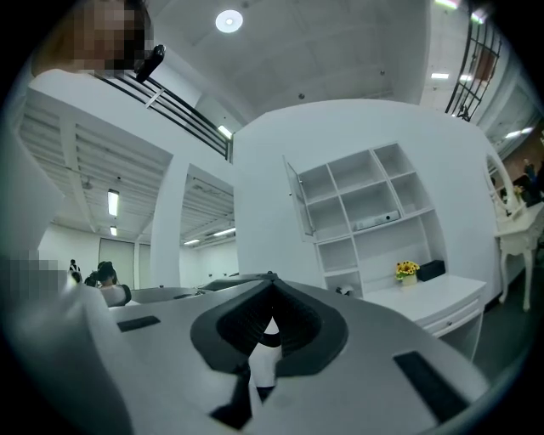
1. Is the surface at (340, 177) less than 90in out from the lens? Write 1 for yes and 0 for no.
1
2. Checking: how far is the surface at (385, 207) from my camera right now in inches? Tell me briefly.
Somewhere near 36.2in.
3. Measure the straight-line distance from the shelves @ (365, 205) to the surface at (320, 110). Measure in inches. Tell me briefly.
Best guess: 60.4in.
4. Distance of the shelves @ (365, 205) from the lens in inches? Tell me briefly.
Roughly 40.3in from the viewpoint.
5. From the camera's point of view, which is nearer: the surface at (320, 110) or the narrow door @ (297, 200)? Tell me briefly.
the narrow door @ (297, 200)
6. How far is the narrow door @ (297, 200) to the surface at (194, 285) in inches? Answer in a sentence.
That's roughly 284.5in.
7. Please report the distance between the lens and the surface at (194, 285). Measure in inches. Tell me briefly.
Somewhere near 217.3in.
